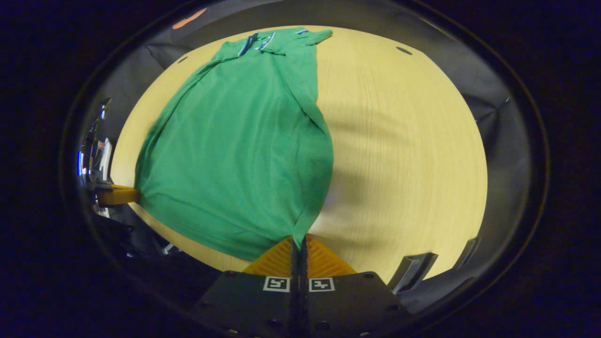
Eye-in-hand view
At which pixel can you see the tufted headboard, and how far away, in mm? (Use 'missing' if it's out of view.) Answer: missing
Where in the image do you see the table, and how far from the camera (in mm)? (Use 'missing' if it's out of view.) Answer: [404, 155], 143mm
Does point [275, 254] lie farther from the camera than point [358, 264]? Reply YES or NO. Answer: NO.
